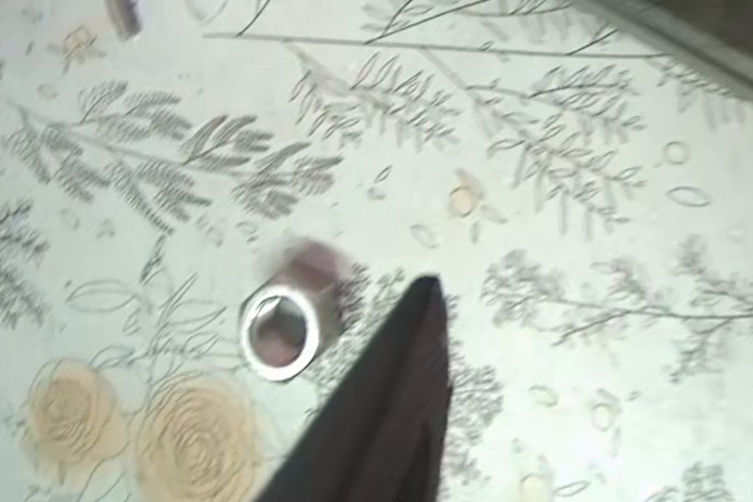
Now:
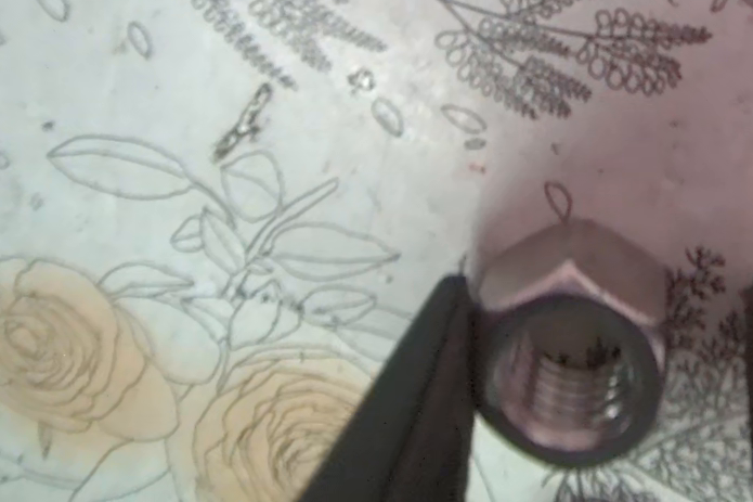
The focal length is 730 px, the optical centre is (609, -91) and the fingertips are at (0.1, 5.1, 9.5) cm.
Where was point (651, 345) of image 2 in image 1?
[315, 313]
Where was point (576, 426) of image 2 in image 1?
[286, 361]
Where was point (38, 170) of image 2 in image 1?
[62, 309]
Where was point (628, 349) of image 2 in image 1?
[305, 317]
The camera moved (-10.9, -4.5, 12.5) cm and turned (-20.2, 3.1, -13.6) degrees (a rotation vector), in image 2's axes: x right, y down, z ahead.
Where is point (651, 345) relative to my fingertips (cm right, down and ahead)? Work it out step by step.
Match in image 1: (315, 313)
Lens distortion: small
Without the rotation = (315, 313) rotated by (20.2, -3.1, 13.6) degrees = (249, -46)
Disparity in x = 249 − 651 = -402 px
Pixels from centre = 249 − 609 = -360 px
Depth = (focal length × move right − pixels from centre × move ahead) ÷ disparity = (730 × (-10.9) − (-360) × 12.5) ÷ (-402) = (-7957 − (-4500)) ÷ (-402) = -3457 ÷ (-402) = 8.6 cm
Right of the camera ≈ 0.5 cm
Down from the camera ≈ 4.8 cm
From the fingertips = (right, down, depth) − fingertips = (0.5, 4.8, 8.6) − (0.1, 5.1, 9.5) = (0.4, -0.3, -0.9) cm
Between the fingers? yes
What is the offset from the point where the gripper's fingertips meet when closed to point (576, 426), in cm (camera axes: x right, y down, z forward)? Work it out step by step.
Match in image 1: (286, 361)
Lens distortion: small
Without the rotation = (286, 361) rotated by (20.2, -3.1, 13.6) degrees = (219, -13)
Disparity in y = -13 − 426 = -439 px
Pixels from centre = -13 − (-91) = 78 px
Depth = (focal length × move down − pixels from centre × move ahead) ÷ disparity = (730 × (-4.5) − 78 × 12.5) ÷ (-439) = (-3285 − 975) ÷ (-439) = -4260 ÷ (-439) = 9.7 cm
Right of the camera ≈ -0.4 cm
Down from the camera ≈ 6.4 cm
From the fingertips = (right, down, depth) − fingertips = (-0.4, 6.4, 9.7) − (0.1, 5.1, 9.5) = (-0.5, 1.3, 0.2) cm
Between the fingers? maybe
